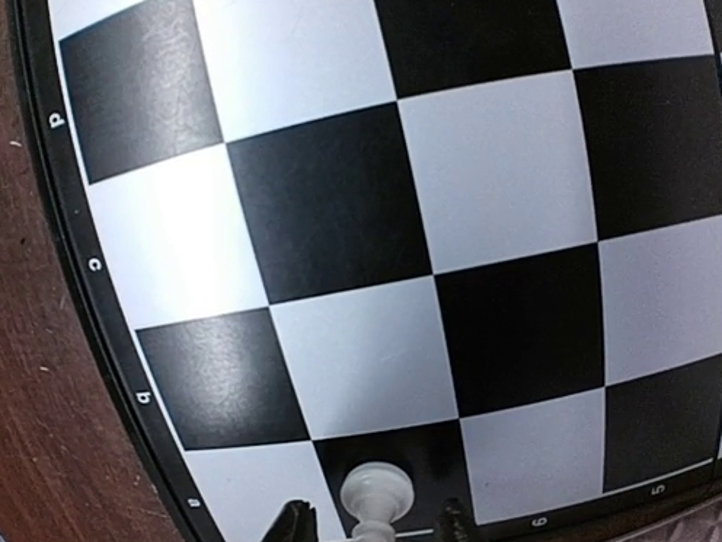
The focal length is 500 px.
Relative to the camera, the surface at [208, 347] sits at a depth of 9.6cm.
From where the picture was taken, the surface at [232, 142] is about 8.4cm away.
A straight line from the surface at [693, 34] to the surface at [105, 248] would be 12.3cm long.
The camera sees the surface at [406, 66] at a depth of 7.8cm.
The depth of the surface at [409, 260] is 8.8cm.
Weighing the surface at [105, 248] against the surface at [693, 34] for camera distance, the nearer is the surface at [693, 34].
